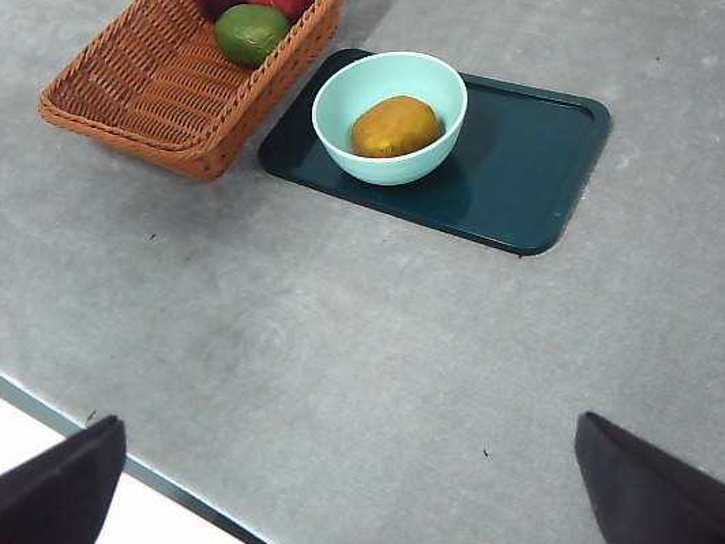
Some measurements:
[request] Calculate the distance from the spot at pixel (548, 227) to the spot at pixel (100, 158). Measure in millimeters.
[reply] 410 millimeters.
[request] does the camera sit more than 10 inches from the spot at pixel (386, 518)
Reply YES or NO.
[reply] YES.
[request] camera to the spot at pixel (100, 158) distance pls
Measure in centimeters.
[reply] 58.0 centimeters.
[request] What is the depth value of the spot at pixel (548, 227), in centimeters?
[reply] 46.0 centimeters.
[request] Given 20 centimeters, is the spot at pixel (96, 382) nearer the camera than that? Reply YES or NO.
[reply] NO.
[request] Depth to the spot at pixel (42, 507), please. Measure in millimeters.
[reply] 93 millimeters.
